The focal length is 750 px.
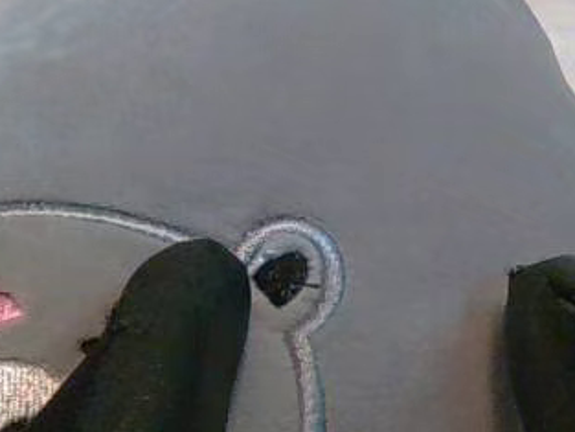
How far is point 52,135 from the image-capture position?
0.121m

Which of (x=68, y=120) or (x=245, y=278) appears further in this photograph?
(x=68, y=120)

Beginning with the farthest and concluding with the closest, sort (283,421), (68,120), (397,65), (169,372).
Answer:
(397,65) > (68,120) > (283,421) > (169,372)

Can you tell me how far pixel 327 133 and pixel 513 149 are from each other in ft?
0.130

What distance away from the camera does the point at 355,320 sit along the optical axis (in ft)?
0.356

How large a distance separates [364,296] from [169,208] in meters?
0.032

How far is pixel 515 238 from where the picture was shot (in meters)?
0.127

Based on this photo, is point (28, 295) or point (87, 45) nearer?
point (28, 295)

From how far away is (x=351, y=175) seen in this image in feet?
0.417

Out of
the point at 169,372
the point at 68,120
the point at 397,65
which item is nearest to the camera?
the point at 169,372

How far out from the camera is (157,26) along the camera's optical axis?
0.143 metres

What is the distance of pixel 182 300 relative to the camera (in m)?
0.086

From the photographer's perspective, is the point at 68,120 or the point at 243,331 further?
the point at 68,120

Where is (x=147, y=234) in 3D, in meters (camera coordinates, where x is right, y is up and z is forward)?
(-0.020, -0.003, 0.110)

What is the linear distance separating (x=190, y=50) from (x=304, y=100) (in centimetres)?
2.3

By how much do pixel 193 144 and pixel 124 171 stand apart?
0.013 m

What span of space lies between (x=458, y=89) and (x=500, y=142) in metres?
0.016

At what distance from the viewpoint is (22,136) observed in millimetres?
120

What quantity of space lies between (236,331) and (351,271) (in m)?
0.026

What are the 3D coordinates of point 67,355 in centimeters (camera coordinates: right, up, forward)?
(-2.9, -1.8, 9.8)

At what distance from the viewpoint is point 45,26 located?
140 mm

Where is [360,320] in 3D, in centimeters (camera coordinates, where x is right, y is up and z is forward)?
(1.1, -1.5, 10.9)

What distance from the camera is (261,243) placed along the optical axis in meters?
0.114
